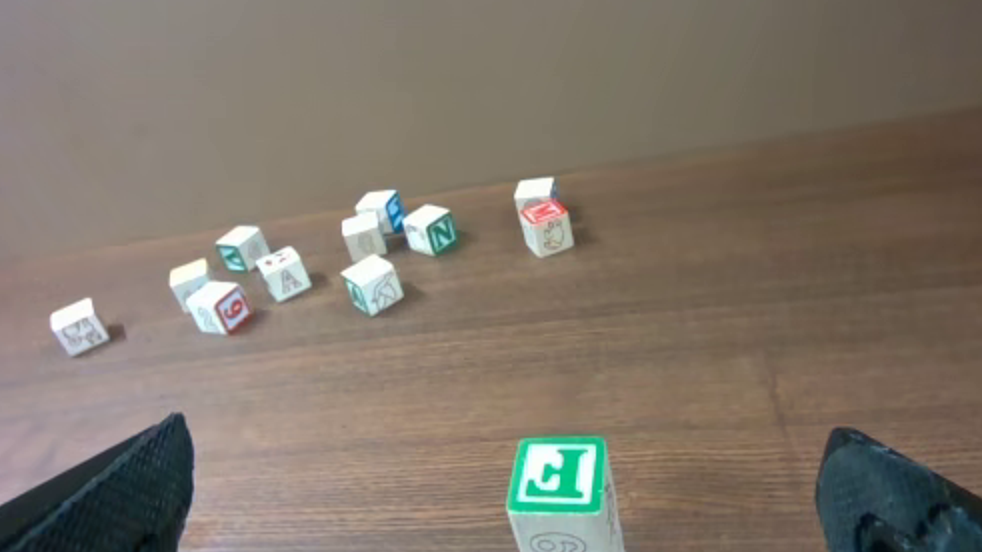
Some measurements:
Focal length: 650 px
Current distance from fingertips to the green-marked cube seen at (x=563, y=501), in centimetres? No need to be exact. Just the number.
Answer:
12
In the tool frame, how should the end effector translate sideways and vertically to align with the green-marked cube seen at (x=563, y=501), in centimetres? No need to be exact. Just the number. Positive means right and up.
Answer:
[2, -9]
